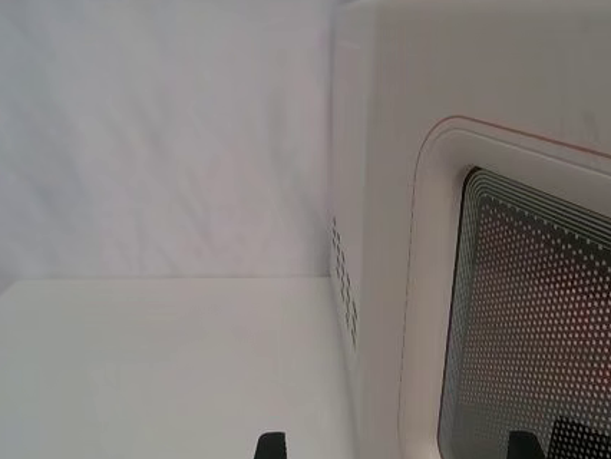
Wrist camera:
### From the camera, how far is the surface at (60, 332)? Answer in millimeters. Number only.
481

### If I'm looking through this camera, how far away is the surface at (154, 369)? Answer in millimeters. Number only.
431

### 280 mm — is the surface at (580, 35) closer than that to the camera? (Y/N)
Y.

### What's farther from the viewpoint: the surface at (26, 416) or the surface at (172, 168)?
surface at (172, 168)

